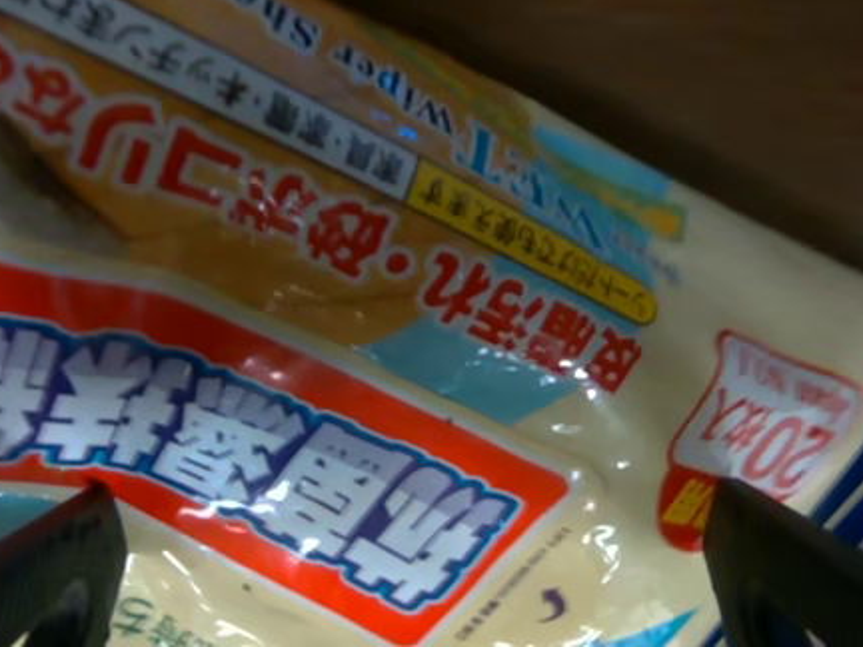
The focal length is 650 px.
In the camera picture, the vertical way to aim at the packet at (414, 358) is up.
